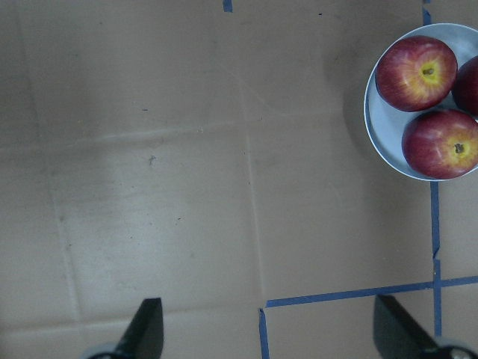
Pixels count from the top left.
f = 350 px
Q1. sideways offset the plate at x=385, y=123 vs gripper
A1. right 162 millimeters

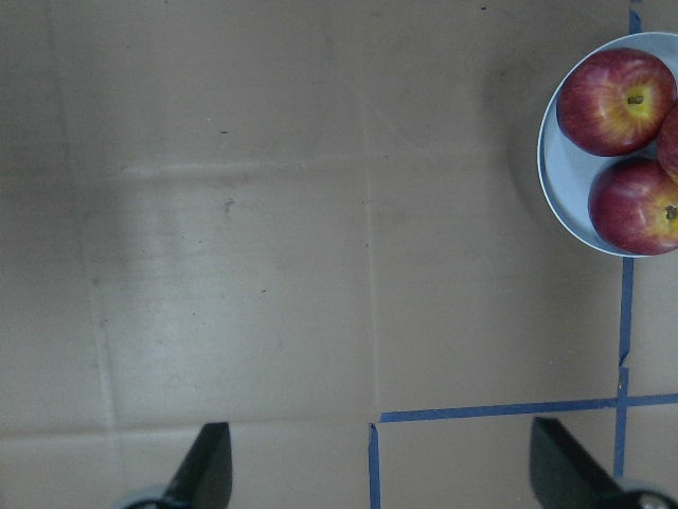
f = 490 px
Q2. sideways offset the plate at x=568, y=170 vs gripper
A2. right 179 millimeters

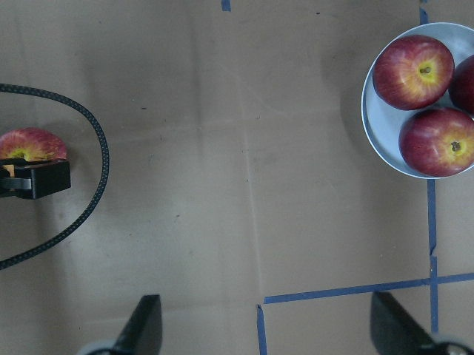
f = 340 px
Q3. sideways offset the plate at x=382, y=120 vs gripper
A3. right 161 millimeters

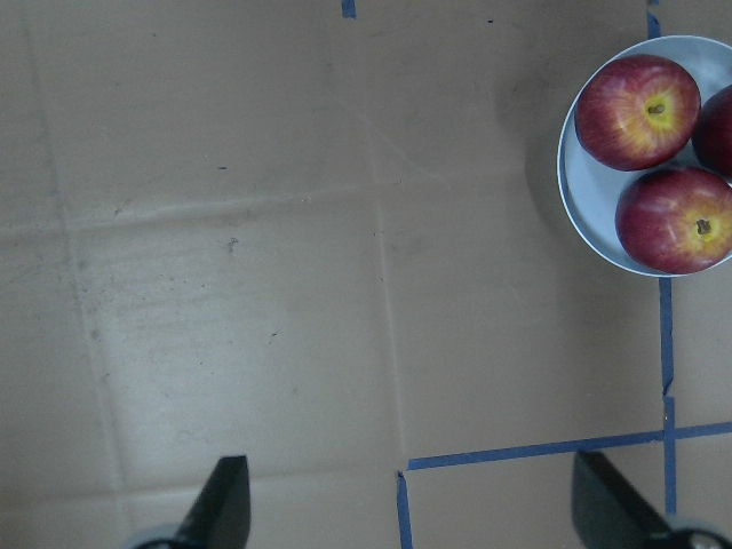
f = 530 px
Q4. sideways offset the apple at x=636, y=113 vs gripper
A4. right 164 millimeters

